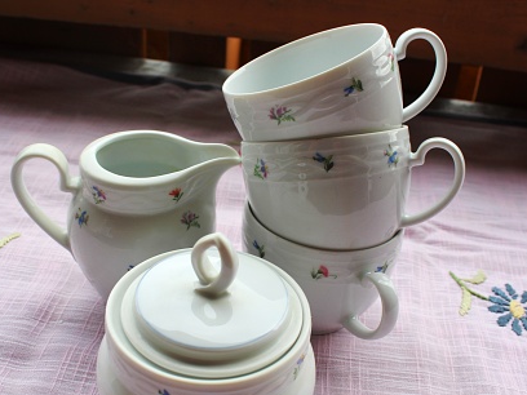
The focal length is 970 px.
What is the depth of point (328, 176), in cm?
46.6
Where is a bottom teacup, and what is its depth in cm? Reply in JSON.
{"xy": [333, 278], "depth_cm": 48.9}
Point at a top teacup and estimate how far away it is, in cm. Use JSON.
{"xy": [330, 85], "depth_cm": 45.2}
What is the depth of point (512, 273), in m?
0.603
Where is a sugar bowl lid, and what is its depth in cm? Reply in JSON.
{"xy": [211, 311], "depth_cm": 42.3}
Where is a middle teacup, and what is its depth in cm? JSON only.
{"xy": [340, 186], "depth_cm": 46.6}
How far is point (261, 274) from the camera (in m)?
0.450
